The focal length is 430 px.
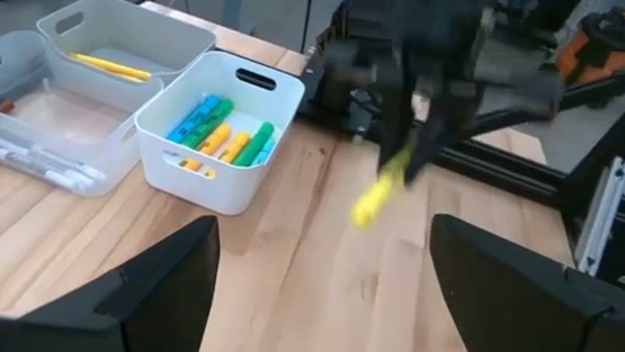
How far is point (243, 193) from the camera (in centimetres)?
43.6

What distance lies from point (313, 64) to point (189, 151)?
1.118 feet

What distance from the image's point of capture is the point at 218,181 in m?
0.42

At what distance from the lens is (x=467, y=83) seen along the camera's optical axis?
0.31 metres

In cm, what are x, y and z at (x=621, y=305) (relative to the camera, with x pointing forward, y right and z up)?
(6.3, 4.4, -1.9)

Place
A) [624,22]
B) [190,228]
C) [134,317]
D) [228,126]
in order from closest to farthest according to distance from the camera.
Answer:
[134,317]
[190,228]
[228,126]
[624,22]

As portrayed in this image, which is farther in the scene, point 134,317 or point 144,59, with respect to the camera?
point 144,59

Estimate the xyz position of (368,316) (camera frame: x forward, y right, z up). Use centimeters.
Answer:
(41.6, 5.4, -13.5)

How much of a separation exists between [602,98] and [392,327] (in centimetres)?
36.5

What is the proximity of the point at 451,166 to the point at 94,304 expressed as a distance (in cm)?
60.4

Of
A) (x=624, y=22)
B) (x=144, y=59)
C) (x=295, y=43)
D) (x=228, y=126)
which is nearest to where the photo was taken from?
(x=228, y=126)

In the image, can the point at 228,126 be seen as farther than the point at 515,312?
Yes

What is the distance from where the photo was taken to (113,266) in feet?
1.25

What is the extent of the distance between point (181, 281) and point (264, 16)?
113.57 inches

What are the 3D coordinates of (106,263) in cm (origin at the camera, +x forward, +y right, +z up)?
(38.0, -18.9, -8.0)

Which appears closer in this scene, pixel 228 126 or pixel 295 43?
pixel 228 126

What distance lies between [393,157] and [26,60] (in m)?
0.45

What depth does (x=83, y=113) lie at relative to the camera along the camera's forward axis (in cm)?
51.1

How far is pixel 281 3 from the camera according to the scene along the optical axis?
9.712 ft

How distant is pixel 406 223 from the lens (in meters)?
0.52

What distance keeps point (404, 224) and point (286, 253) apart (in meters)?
0.16

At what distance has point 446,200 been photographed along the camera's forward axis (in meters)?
0.57

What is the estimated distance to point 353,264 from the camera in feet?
1.49
